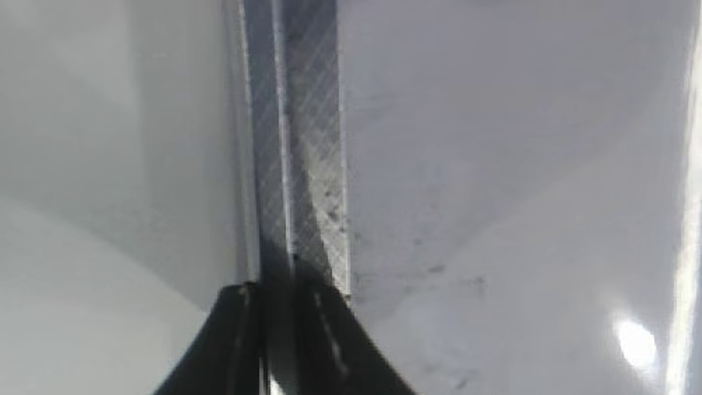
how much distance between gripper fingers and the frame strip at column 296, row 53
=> I'd put it at 49 millimetres.
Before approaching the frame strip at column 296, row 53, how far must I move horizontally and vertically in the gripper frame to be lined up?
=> You'd move 2 millimetres right and 49 millimetres up.
